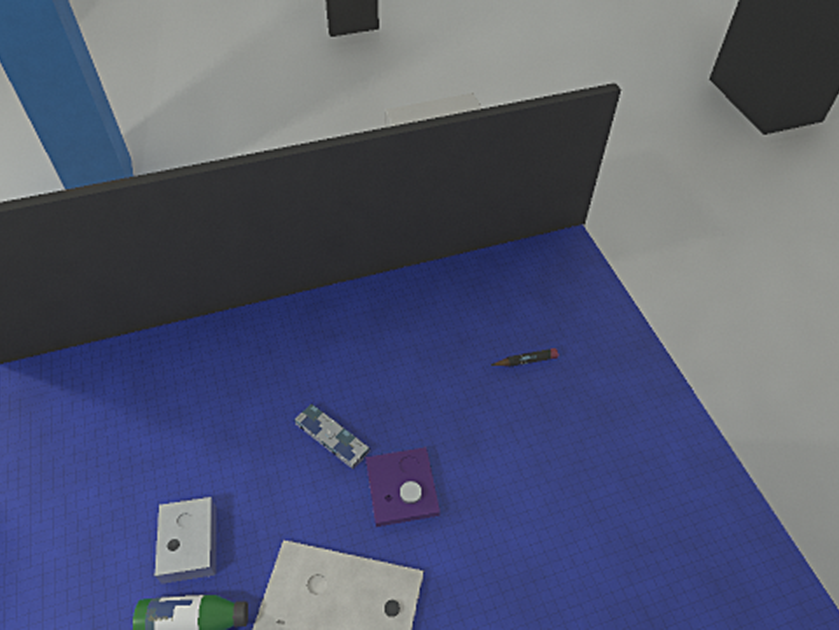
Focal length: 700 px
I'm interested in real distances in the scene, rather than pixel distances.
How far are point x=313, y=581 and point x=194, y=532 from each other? about 17.3 cm
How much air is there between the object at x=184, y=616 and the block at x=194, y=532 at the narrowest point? about 2.7 cm
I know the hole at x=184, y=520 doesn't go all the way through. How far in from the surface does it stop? about 0.4 cm
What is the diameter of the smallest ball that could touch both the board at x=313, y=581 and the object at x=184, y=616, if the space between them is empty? about 0.9 cm
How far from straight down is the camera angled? about 38 degrees
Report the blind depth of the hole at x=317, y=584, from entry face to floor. about 0.6 cm
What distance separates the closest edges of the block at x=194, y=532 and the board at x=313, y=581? about 7.6 cm
